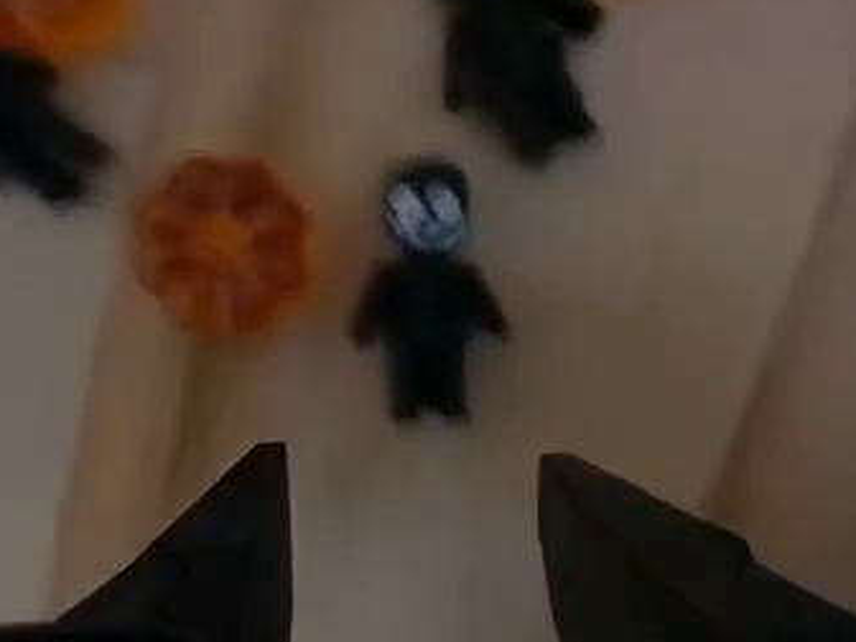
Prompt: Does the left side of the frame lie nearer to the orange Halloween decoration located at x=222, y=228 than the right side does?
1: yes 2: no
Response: 1

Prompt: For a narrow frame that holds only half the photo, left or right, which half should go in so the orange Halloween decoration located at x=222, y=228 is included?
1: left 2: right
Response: 1

